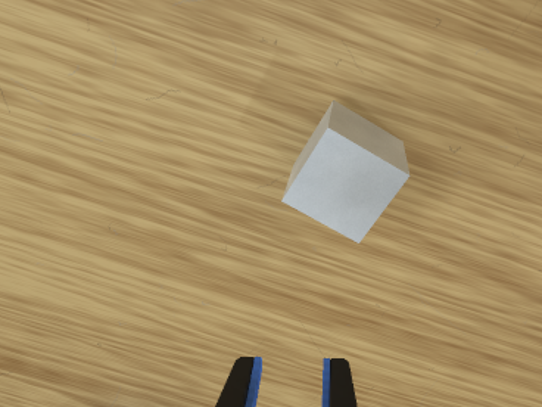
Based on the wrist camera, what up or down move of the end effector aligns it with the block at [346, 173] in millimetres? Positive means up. 14
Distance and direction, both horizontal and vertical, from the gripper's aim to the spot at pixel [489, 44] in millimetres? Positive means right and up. 83, 63
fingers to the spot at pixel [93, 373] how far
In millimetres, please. 268
